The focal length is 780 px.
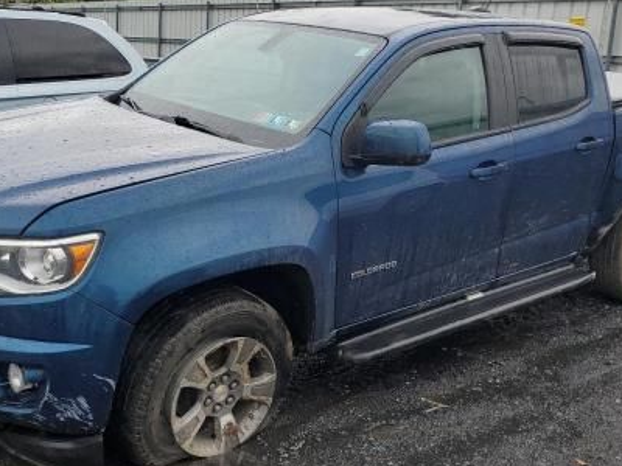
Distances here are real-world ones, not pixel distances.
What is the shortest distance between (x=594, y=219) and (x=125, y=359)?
10.3 ft

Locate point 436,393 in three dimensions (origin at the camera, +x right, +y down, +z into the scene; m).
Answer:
(0.64, 0.82, 3.98)

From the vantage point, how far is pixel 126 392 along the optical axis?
2.86 m

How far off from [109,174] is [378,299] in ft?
4.63

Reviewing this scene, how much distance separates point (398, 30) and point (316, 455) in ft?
6.54

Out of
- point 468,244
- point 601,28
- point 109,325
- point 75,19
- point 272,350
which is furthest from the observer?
point 601,28

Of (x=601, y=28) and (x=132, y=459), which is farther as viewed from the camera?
(x=601, y=28)

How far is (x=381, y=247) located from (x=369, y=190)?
29cm

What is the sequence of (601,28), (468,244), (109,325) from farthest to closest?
1. (601,28)
2. (468,244)
3. (109,325)

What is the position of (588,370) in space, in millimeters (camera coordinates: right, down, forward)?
(1552, 770, 4380)

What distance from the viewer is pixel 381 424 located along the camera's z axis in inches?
143

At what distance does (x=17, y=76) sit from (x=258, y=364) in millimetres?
4347

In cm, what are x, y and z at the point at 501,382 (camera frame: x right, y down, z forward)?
(101, 80, 415)

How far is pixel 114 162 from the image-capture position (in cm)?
292

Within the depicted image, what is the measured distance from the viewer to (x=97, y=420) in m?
2.76

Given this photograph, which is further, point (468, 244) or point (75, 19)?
point (75, 19)

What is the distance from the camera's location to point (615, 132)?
465 cm

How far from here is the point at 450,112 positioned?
3.82m

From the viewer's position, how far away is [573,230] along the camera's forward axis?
15.1 feet

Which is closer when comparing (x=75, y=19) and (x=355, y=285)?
(x=355, y=285)

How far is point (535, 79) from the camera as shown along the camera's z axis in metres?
4.26

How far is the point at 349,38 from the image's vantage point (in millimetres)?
3726

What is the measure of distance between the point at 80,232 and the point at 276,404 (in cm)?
129
